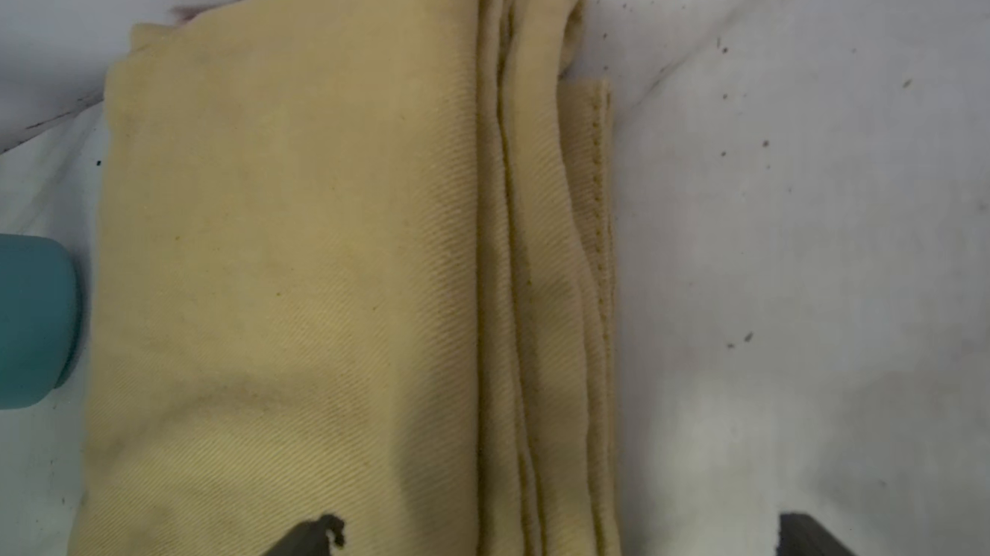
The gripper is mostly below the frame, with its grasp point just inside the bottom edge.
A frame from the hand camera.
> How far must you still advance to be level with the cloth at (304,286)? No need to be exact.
7 centimetres
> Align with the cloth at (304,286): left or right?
left
